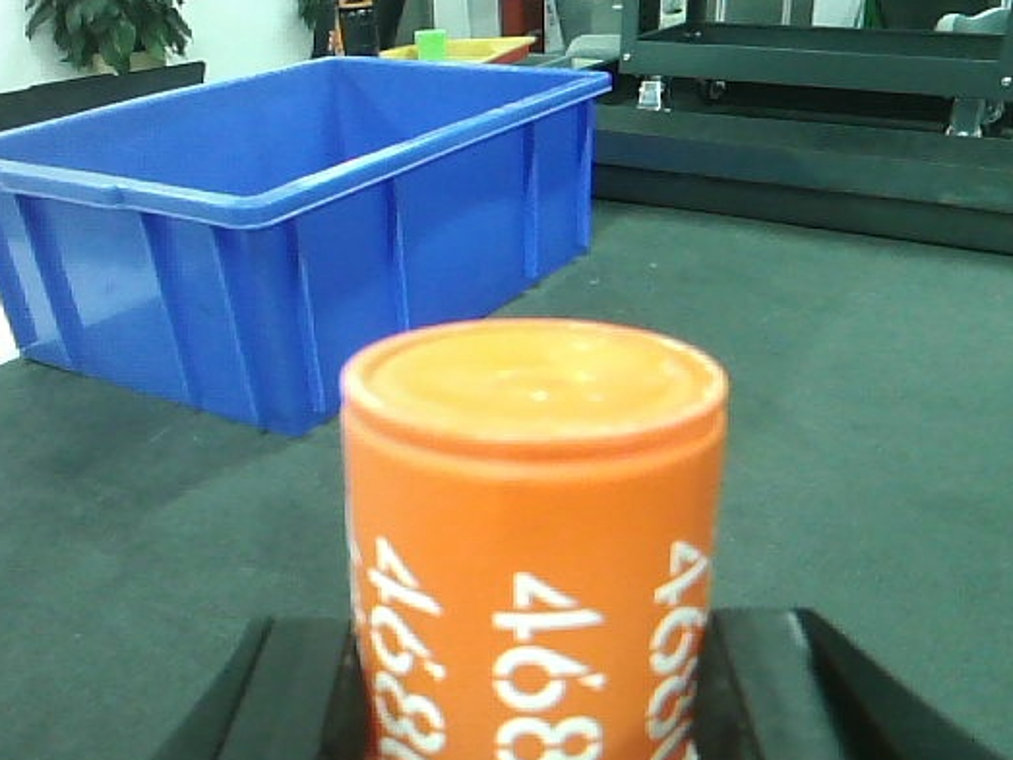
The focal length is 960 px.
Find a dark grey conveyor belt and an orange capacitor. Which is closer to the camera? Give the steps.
Dark grey conveyor belt: at (870, 410), depth ≈ 66.8 cm
Orange capacitor: at (535, 563), depth ≈ 9.0 cm
Compare the depths: 9.0 < 66.8
Closer: orange capacitor
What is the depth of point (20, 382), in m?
0.774
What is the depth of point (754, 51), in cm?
155.9
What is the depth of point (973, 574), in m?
0.516
